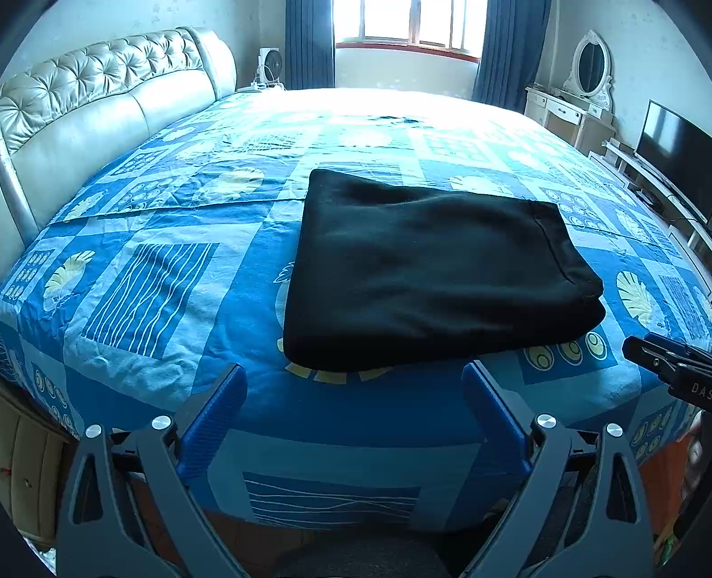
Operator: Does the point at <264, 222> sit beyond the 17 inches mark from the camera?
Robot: no
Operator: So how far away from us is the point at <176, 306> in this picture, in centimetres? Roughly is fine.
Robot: 23 centimetres
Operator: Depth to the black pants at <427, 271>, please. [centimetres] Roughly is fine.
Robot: 21 centimetres
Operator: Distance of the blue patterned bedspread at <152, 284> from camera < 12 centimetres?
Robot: no
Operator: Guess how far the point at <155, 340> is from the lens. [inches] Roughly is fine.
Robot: 8 inches
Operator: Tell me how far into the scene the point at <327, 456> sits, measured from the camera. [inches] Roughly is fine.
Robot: 7 inches
